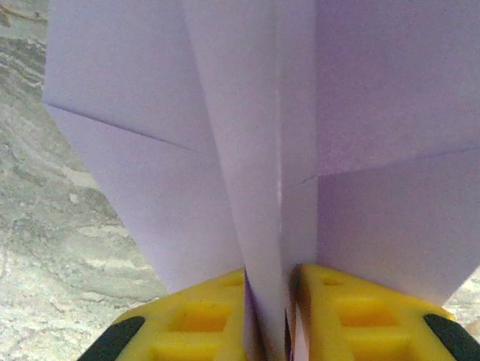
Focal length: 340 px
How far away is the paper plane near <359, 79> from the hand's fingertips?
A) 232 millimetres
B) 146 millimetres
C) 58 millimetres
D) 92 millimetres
C

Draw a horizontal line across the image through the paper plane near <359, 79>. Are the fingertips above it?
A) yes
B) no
B

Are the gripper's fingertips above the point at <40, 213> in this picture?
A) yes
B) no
B

